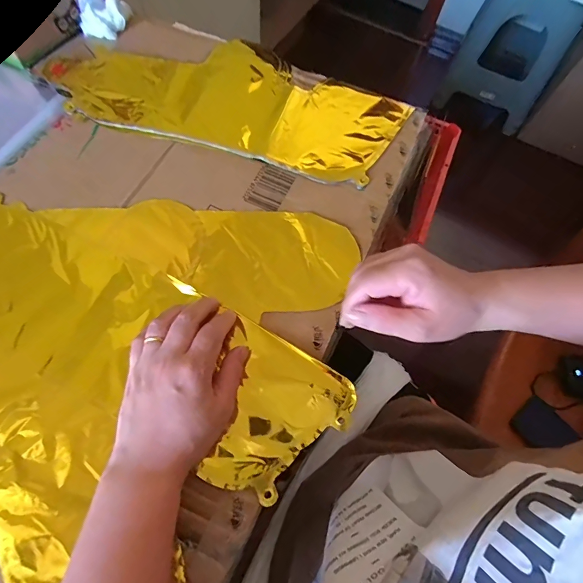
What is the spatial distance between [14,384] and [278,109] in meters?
0.391

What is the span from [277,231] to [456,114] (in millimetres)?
1768

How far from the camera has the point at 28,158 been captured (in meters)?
0.404

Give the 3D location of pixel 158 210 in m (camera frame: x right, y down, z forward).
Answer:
(-0.136, -0.083, 0.382)

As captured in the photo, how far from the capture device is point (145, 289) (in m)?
0.344

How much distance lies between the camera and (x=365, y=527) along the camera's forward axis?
12.33 inches

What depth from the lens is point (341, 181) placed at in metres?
0.419

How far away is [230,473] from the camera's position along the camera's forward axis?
0.955ft

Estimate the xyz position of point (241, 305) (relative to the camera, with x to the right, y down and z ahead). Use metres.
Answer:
(-0.047, 0.013, 0.351)

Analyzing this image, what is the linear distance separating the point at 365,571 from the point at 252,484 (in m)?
0.103

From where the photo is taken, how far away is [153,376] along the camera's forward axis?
27.4cm

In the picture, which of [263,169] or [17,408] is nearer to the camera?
[17,408]

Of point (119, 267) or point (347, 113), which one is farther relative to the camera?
point (347, 113)

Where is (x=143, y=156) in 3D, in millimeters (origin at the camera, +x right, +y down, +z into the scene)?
(-162, -148, 409)

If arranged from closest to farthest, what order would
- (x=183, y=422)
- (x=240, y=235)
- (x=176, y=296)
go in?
(x=183, y=422) < (x=176, y=296) < (x=240, y=235)

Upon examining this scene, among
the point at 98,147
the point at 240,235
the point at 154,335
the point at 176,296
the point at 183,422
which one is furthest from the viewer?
the point at 98,147

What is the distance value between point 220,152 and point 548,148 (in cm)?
189.4

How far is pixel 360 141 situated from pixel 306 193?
10.1 centimetres

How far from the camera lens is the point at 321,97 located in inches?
18.21

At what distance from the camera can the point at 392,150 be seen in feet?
1.449

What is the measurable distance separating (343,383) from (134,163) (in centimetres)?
31.9

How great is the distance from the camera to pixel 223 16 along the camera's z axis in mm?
1294
